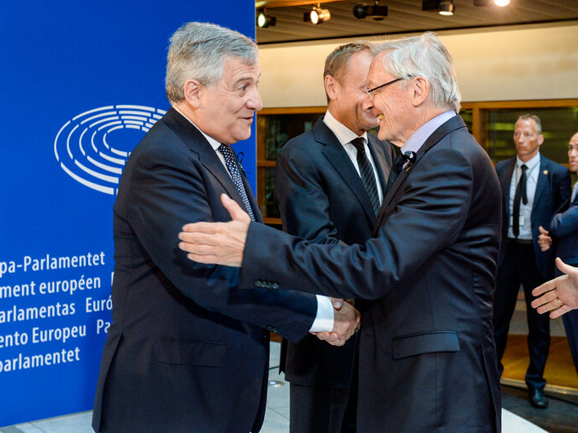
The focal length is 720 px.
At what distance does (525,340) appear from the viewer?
740 cm

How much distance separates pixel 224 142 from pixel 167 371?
69 centimetres

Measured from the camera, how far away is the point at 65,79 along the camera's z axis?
3619 mm

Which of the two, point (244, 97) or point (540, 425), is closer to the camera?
point (244, 97)

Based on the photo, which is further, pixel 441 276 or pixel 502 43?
pixel 502 43

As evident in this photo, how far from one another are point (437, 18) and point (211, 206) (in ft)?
22.1

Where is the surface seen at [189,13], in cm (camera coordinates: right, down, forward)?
(-56, -113, 405)

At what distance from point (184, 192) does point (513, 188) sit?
456 cm

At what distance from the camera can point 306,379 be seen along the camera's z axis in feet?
8.69

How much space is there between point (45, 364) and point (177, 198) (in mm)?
2131

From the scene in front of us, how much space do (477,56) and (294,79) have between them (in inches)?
103

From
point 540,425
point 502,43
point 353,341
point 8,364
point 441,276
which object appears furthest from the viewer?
point 502,43

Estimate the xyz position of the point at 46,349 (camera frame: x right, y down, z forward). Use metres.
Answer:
(-1.19, 0.66, 3.58)

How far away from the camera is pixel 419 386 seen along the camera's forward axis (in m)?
1.85

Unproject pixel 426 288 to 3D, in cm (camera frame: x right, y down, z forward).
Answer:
(35, 19, 185)

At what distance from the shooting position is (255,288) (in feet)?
6.48

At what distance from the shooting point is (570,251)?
5175 millimetres

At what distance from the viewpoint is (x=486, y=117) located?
8.75 metres

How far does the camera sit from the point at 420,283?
1.85m

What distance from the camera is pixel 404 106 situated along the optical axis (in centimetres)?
201

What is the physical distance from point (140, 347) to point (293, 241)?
1.80 feet

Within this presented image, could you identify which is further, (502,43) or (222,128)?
(502,43)

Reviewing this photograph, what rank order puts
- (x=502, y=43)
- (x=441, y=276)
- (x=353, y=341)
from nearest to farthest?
(x=441, y=276) < (x=353, y=341) < (x=502, y=43)
